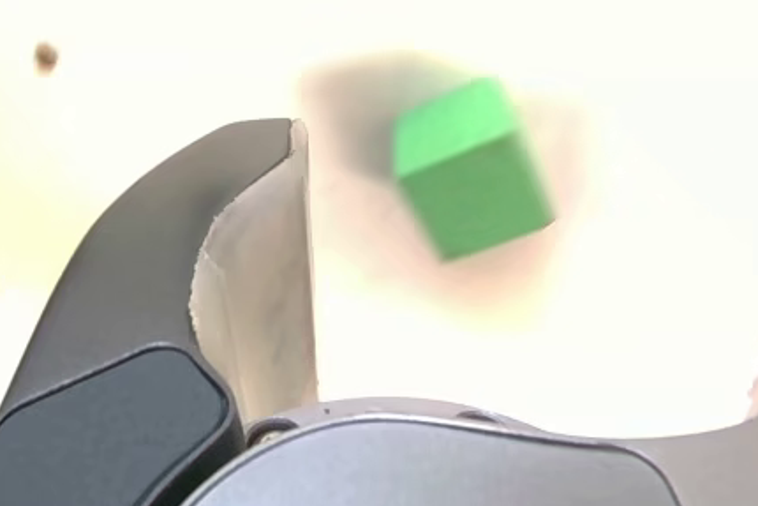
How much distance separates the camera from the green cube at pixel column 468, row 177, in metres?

0.218m.

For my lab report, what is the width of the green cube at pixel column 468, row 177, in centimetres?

4.0cm.

